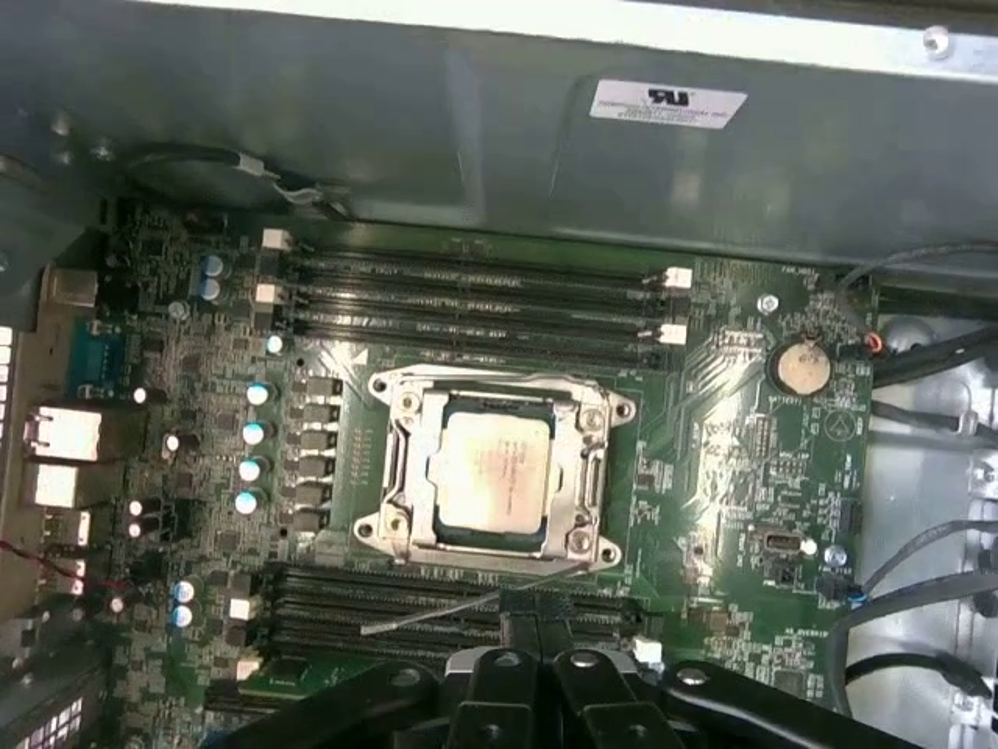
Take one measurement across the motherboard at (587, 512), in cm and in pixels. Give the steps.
True size ≈ 28.9 cm
Opposite edges: (124, 475), (854, 534)
Size in the image = √((854 - 124)² + (534 - 475)²) = 732 px
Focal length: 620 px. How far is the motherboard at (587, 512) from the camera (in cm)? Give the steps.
Depth = focal length × true size / size in the image = 620 × 28.9 / 732 = 24.5 cm
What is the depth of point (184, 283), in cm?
24.5
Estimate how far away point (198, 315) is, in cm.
24.4
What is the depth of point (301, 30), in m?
0.117
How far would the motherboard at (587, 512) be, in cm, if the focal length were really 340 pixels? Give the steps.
Depth = focal length × true size / size in the image = 340 × 28.9 / 732 = 13.4 cm
